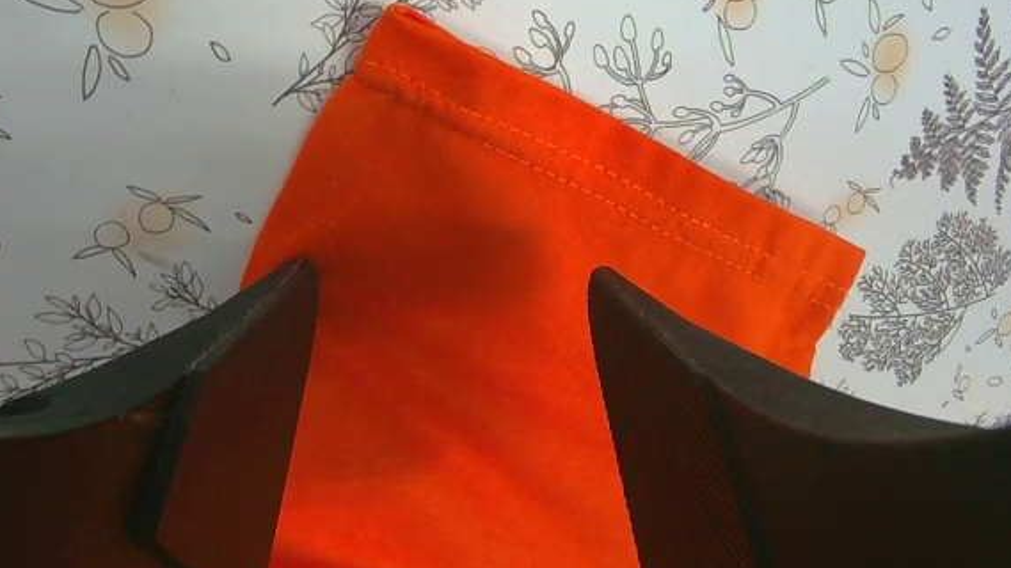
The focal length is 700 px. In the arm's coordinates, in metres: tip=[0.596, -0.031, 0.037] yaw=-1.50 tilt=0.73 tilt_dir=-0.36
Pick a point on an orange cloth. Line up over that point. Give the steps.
Orange cloth: at (457, 196)
Spot straight below the gripper: (433, 266)
Gap right in the image ≈ 0.005 m
Gap up in the image ≈ 0.016 m
Image right, in the arm's axes = (cos(yaw), sin(yaw)) = (cos(-1.50), sin(-1.50)) = (0.071, -0.997)
Image up, in the arm's axes = (-sin(yaw), cos(yaw)) = (0.997, 0.071)
Move = gap right · image right + gap up · image up = 0.005 · (0.071, -0.997) + 0.016 · (0.997, 0.071) = (0.016, -0.004) m
Goal = tip + move = (0.596, -0.031) + (0.016, -0.004) = (0.612, -0.035) m
Distance to move = √(0.016² + (-0.004)²) = 0.016 m
Lined up to begin with (within 0.02 m)? 0.016 < 0.02, so yes
